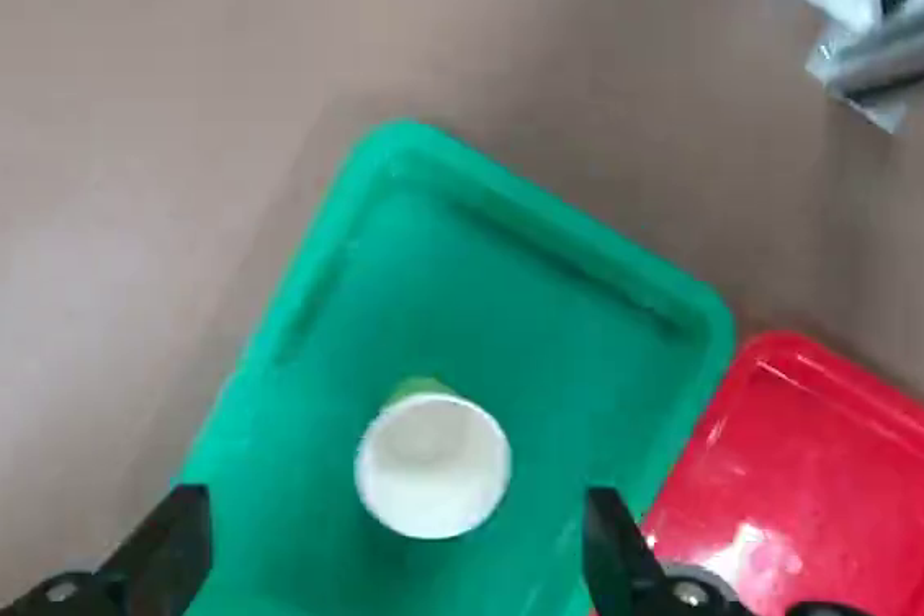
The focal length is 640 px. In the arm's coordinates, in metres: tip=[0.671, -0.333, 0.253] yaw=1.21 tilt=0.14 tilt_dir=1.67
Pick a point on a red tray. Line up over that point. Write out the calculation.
Red tray: at (811, 484)
Where the gripper would land: (378, 344)
Offset right in the picture ≈ 0.297 m
Offset up in the picture ≈ -0.105 m
Picture right, in the arm's axes = (cos(yaw), sin(yaw)) = (cos(1.21), sin(1.21)) = (0.353, 0.936)
Picture up, in the arm's axes = (-sin(yaw), cos(yaw)) = (-0.936, 0.353)
Move = offset right · picture right + offset up · picture up = 0.297 · (0.353, 0.936) + (-0.105) · (-0.936, 0.353) = (0.203, 0.241) m
New position = tip + move = (0.671, -0.333) + (0.203, 0.241) = (0.874, -0.092) m
Length of the move = √(0.203² + 0.241²) = 0.315 m
Lined up to begin with (within 0.02 m)? 0.315 ≥ 0.02, so no
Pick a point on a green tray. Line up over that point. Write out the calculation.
Green tray: at (440, 268)
Where the gripper would land: (378, 344)
Offset right in the picture ≈ 0.041 m
Offset up in the picture ≈ 0.047 m
Picture right, in the arm's axes = (cos(yaw), sin(yaw)) = (cos(1.21), sin(1.21)) = (0.353, 0.936)
Picture up, in the arm's axes = (-sin(yaw), cos(yaw)) = (-0.936, 0.353)
Move = offset right · picture right + offset up · picture up = 0.041 · (0.353, 0.936) + 0.047 · (-0.936, 0.353) = (-0.030, 0.055) m
New position = tip + move = (0.671, -0.333) + (-0.030, 0.055) = (0.641, -0.278) m
Length of the move = √((-0.030)² + 0.055²) = 0.063 m
Lined up to begin with (within 0.02 m)? 0.063 ≥ 0.02, so no
